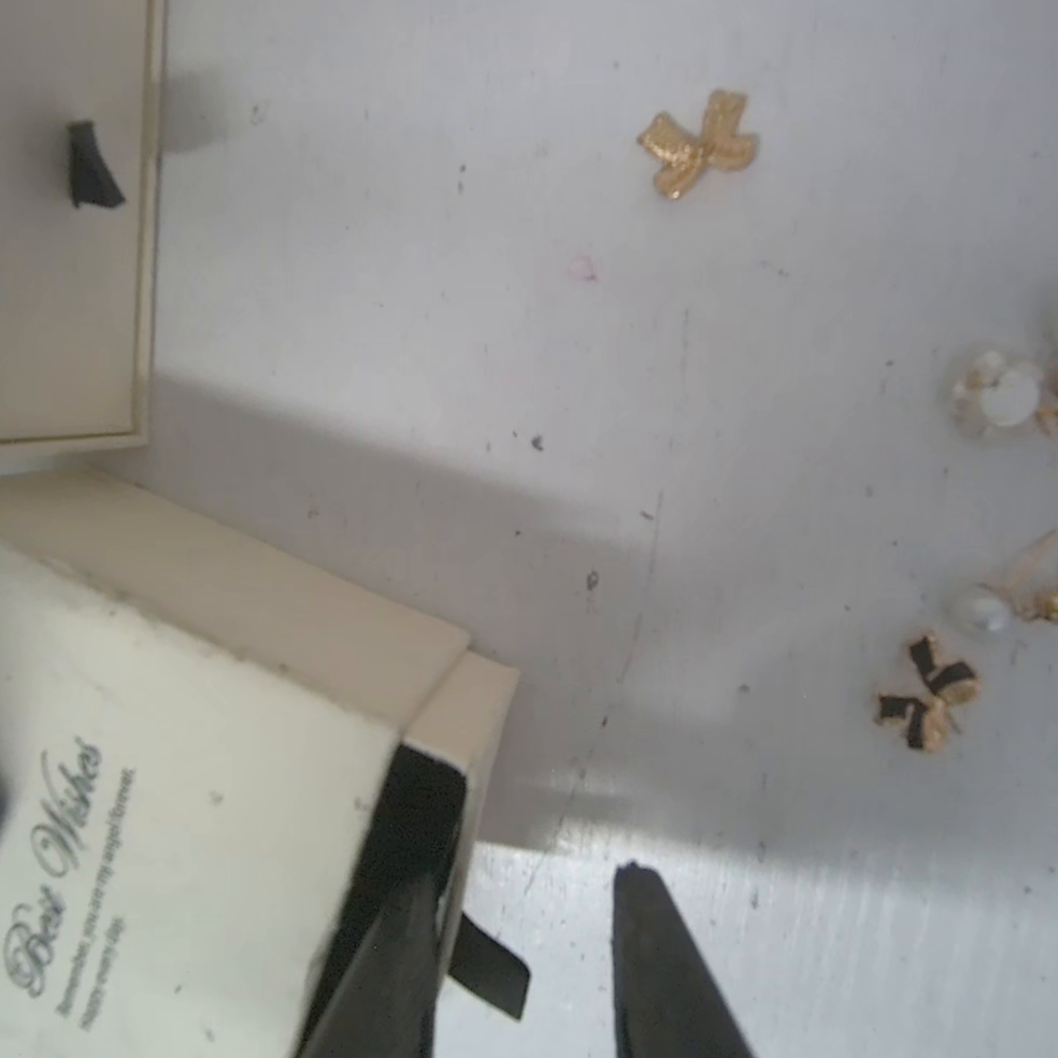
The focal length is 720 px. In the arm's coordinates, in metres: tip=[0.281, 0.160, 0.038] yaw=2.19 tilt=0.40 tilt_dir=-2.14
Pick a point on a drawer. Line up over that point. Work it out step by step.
Drawer: at (488, 698)
Spot straight below the gripper: (513, 794)
Offset right in the picture ~ -0.004 m
Offset up in the picture ~ 0.021 m
Picture right, in the arm's axes = (cos(yaw), sin(yaw)) = (cos(2.19), sin(2.19)) = (-0.580, 0.814)
Picture up, in the arm's axes = (-sin(yaw), cos(yaw)) = (-0.814, -0.580)
Move = offset right * picture right + offset up * picture up = -0.004 * (-0.580, 0.814) + 0.021 * (-0.814, -0.580) = (-0.015, -0.015) m
Goal = tip + move = (0.281, 0.160) + (-0.015, -0.015) = (0.266, 0.145) m
Distance to move = sqrt((-0.015)**2 + (-0.015)**2) = 0.021 m
Lined up before the move (within 0.02 m)? 0.021 >= 0.02, so no
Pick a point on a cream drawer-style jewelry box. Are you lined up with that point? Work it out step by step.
Cream drawer-style jewelry box: at (127, 774)
Spot straight below the gripper: (513, 794)
Offset right in the picture ~ -0.048 m
Offset up in the picture ~ 0.016 m
Picture right, in the arm's axes = (cos(yaw), sin(yaw)) = (cos(2.19), sin(2.19)) = (-0.580, 0.814)
Picture up, in the arm's axes = (-sin(yaw), cos(yaw)) = (-0.814, -0.580)
Move = offset right * picture right + offset up * picture up = -0.048 * (-0.580, 0.814) + 0.016 * (-0.814, -0.580) = (0.015, -0.048) m
Goal = tip + move = (0.281, 0.160) + (0.015, -0.048) = (0.296, 0.112) m
Distance to move = sqrt(0.015**2 + (-0.048)**2) = 0.050 m
Lined up (within 0.02 m)? 0.050 >= 0.02, so no
